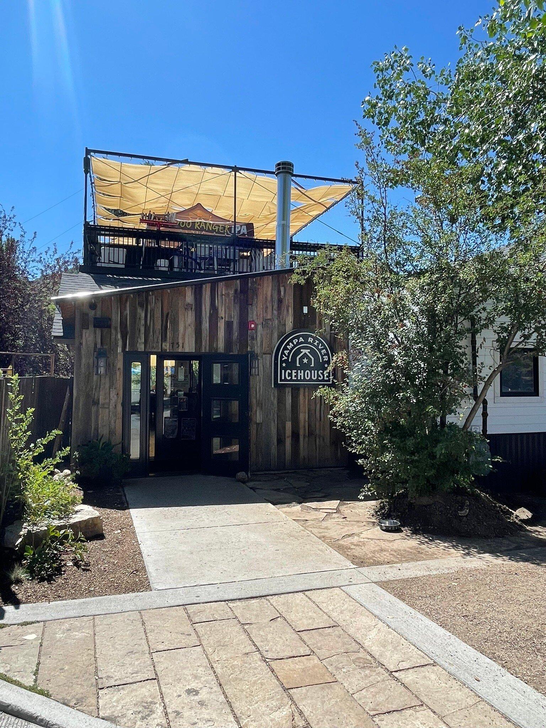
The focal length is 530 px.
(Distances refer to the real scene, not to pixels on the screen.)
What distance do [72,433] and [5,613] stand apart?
465 cm

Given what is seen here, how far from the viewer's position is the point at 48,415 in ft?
32.3

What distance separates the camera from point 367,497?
305 inches

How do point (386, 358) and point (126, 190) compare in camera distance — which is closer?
point (386, 358)

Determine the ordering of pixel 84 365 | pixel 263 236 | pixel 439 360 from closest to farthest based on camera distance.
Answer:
pixel 439 360 < pixel 84 365 < pixel 263 236

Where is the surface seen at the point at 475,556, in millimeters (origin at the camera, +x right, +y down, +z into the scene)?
(1992, 1901, 5211)

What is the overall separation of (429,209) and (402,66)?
6399 mm

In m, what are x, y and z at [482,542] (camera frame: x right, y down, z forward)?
(2.25, 1.92, 5.68)

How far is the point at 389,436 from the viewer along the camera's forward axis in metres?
6.36

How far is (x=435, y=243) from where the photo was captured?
244 inches

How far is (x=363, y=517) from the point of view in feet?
21.7

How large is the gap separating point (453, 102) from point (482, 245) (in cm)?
564

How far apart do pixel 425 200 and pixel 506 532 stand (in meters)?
3.98

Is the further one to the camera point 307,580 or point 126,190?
point 126,190

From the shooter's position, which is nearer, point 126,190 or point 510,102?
point 510,102

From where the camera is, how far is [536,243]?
6.04 meters

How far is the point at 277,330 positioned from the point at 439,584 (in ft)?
18.5

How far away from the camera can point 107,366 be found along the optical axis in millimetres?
8422

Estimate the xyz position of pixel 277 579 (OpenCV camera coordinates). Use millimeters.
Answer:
(38, 1824, 4473)

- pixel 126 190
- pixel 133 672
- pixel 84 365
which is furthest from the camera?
pixel 126 190

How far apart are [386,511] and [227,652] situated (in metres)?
3.76

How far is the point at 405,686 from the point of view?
291 centimetres

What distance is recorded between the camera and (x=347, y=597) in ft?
13.6
